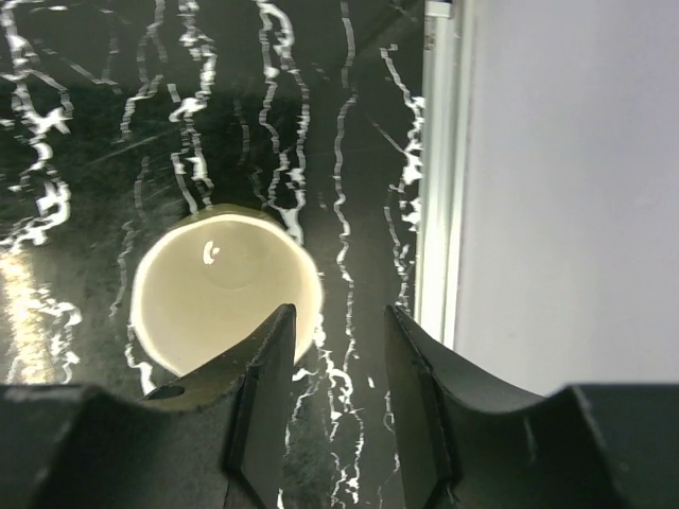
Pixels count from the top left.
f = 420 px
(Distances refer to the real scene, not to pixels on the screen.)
As the crow flies, pixel (350, 159) to pixel (543, 345) is 18.9 centimeters.
The camera is separated from pixel (187, 49) by 26.0 centimeters.
In this image, the depth of pixel (350, 159) is roughly 30.1 centimeters.
The estimated depth of pixel (176, 322) from the camera is 20.0 centimeters.
In camera coordinates, pixel (638, 120) has a depth of 20.9 centimeters.
Pixel (494, 480) sits 5.1 centimeters from the camera.
